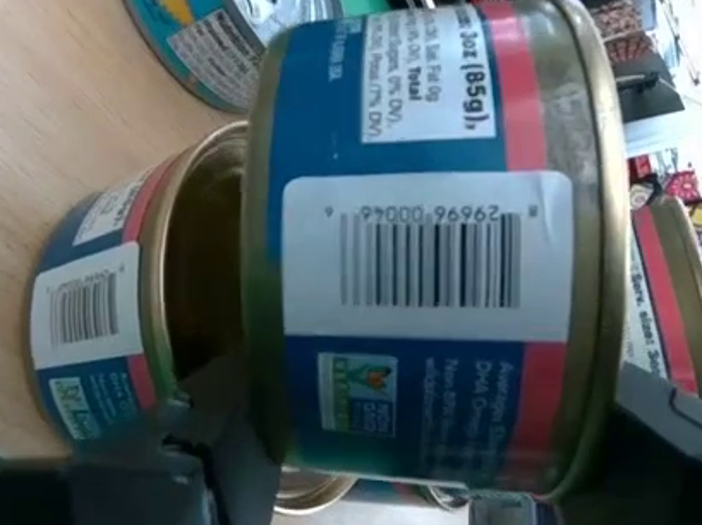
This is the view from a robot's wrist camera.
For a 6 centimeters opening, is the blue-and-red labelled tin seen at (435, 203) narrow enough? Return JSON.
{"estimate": true}
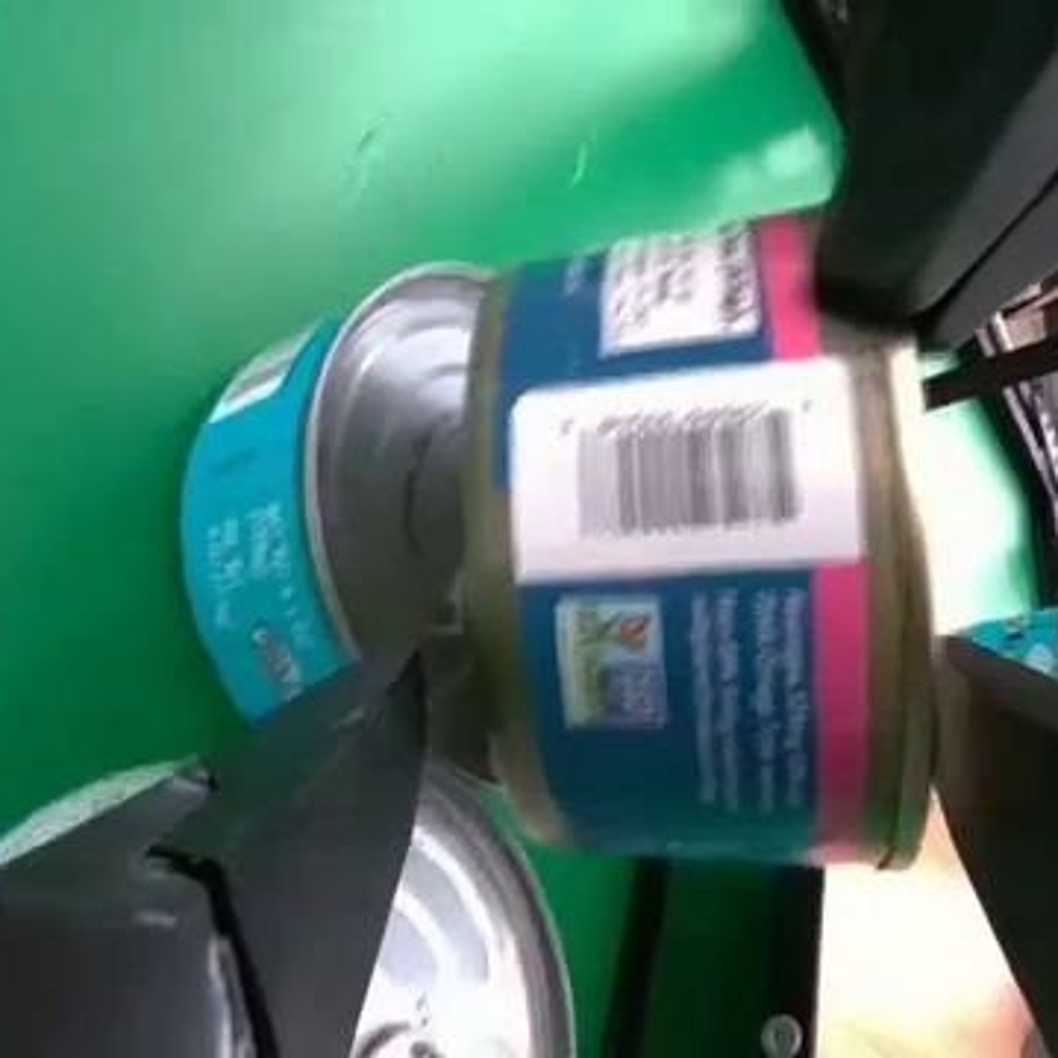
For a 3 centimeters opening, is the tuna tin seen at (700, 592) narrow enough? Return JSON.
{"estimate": false}
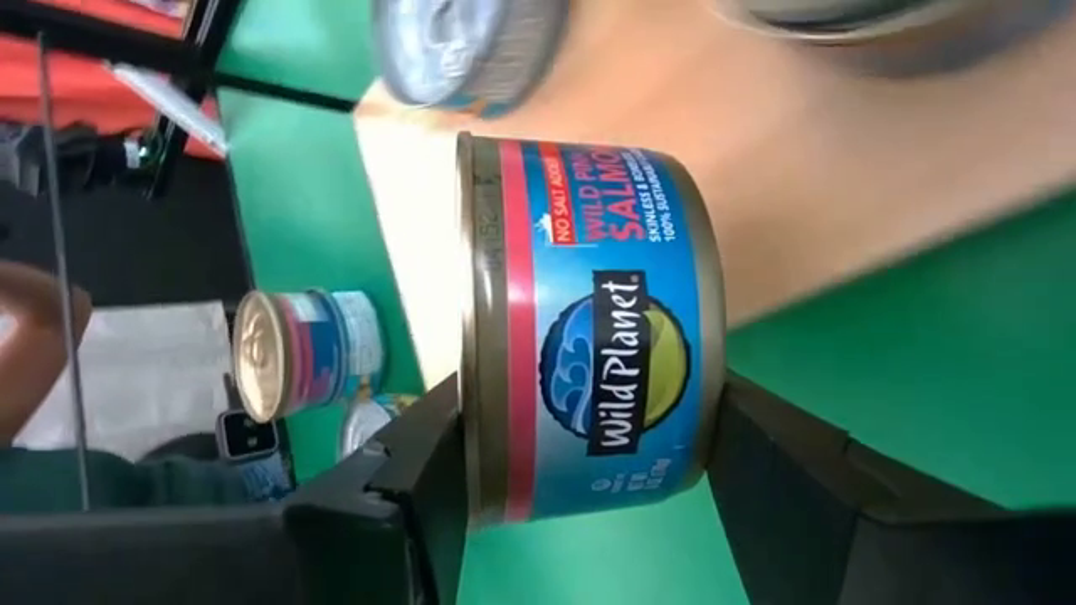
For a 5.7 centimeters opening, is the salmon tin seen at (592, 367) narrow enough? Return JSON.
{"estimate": true}
